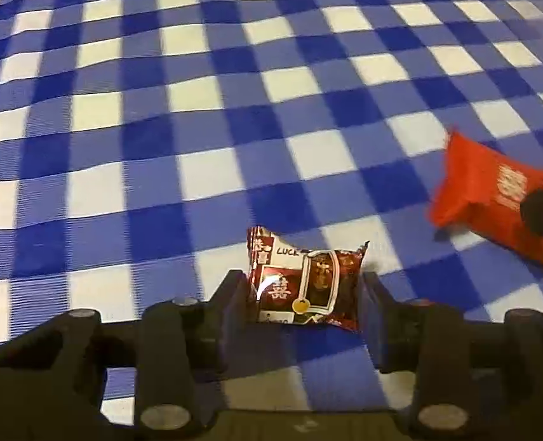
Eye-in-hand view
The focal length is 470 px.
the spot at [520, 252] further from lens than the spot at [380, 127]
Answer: No
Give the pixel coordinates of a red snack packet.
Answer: [492, 197]
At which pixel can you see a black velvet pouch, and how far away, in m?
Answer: I can't answer that: there isn't a black velvet pouch in the photo.
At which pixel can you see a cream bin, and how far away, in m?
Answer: This image doesn't seem to have a cream bin in it.
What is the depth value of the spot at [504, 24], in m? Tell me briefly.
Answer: It's about 0.297 metres away.
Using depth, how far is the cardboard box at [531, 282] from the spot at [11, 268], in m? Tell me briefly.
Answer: This image doesn't seem to have a cardboard box in it.
